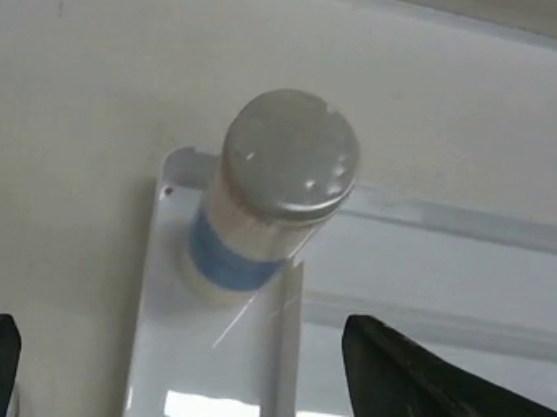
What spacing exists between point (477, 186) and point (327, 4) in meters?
0.18

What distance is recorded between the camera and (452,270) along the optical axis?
45.1cm

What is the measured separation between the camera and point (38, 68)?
428 millimetres

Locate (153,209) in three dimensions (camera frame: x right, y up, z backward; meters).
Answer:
(-0.080, -0.001, -0.404)

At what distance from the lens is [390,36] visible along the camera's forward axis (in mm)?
529

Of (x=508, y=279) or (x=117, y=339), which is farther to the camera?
(x=508, y=279)

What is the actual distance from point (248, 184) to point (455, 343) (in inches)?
8.91

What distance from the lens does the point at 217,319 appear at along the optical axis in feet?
1.28

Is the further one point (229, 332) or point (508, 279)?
point (508, 279)

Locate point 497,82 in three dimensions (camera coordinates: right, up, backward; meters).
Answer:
(0.171, 0.098, -0.539)

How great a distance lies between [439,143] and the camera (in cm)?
49.7

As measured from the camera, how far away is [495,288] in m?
0.45

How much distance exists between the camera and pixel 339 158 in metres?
0.28

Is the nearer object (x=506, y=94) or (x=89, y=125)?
(x=89, y=125)

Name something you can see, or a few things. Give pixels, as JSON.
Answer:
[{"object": "silver-capped clear shaker", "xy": [266, 209]}]

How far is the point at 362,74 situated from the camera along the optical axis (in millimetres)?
504

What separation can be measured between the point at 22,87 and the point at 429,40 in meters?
0.32

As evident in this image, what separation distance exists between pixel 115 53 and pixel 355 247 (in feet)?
0.70
